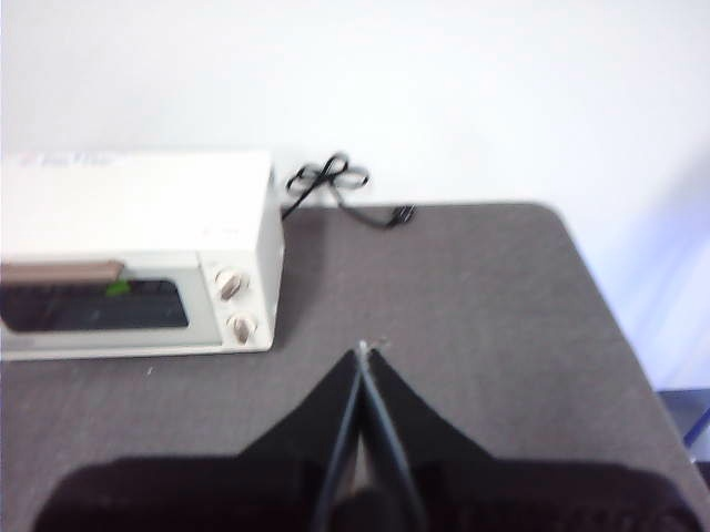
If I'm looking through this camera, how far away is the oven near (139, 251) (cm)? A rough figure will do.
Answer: 54 cm from the camera.
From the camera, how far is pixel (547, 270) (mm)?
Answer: That's 832 mm.
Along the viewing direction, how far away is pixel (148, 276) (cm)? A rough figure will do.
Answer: Estimated at 57 cm.
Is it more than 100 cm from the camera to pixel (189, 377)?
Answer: nope
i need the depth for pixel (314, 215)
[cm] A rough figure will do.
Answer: 93 cm from the camera.
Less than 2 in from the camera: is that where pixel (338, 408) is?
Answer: nope
